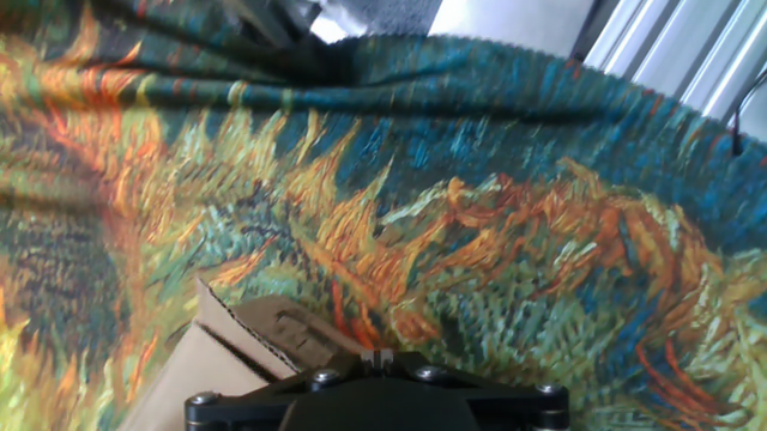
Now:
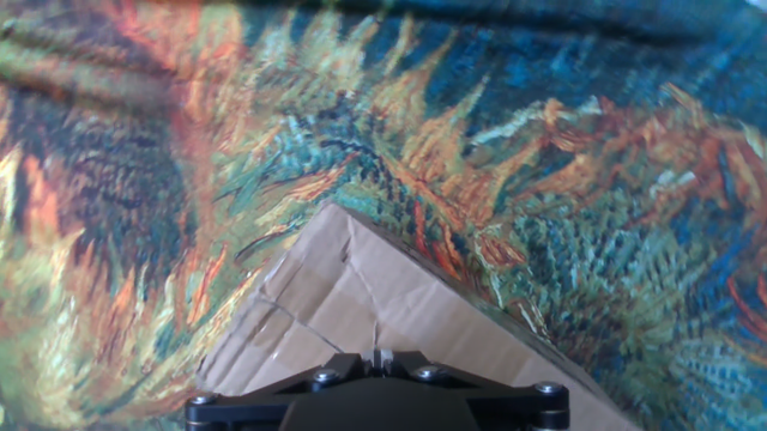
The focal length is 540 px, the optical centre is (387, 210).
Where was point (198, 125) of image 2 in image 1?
[126, 219]
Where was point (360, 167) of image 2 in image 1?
[278, 250]
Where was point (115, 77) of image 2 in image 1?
[48, 181]
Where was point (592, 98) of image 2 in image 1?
[492, 176]
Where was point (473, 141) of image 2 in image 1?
[383, 221]
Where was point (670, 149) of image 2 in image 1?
[570, 220]
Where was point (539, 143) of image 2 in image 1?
[445, 220]
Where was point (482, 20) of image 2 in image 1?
[380, 111]
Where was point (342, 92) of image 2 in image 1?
[258, 181]
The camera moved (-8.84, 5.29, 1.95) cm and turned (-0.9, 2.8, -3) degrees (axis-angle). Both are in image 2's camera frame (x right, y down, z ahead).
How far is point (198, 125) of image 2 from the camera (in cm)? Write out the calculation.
Same point in image 1: (126, 219)
Lens distortion: small
Without the rotation = (126, 219) rotated by (0.9, -2.8, 3) degrees = (93, 196)
Disparity in x = 93 - 198 = -105 px
Pixels from centre = 93 - 387 = -294 px
Depth = (focal length · move right - pixels from centre · move ahead) / disparity = (540 · (-8.84) - (-294) · 1.95) / (-105) = (-4773.6 - (-573.3)) / (-105) = -4200.3 / (-105) = 40.0 cm
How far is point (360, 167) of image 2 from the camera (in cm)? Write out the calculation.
Same point in image 1: (278, 250)
Lens distortion: small
Without the rotation = (278, 250) rotated by (0.9, -2.8, 3) degrees = (249, 235)
Disparity in x = 249 - 360 = -111 px
Pixels from centre = 249 - 387 = -138 px
Depth = (focal length · move right - pixels from centre · move ahead) / disparity = (540 · (-8.84) - (-138) · 1.95) / (-111) = (-4773.6 - (-269.1)) / (-111) = -4504.5 / (-111) = 40.6 cm
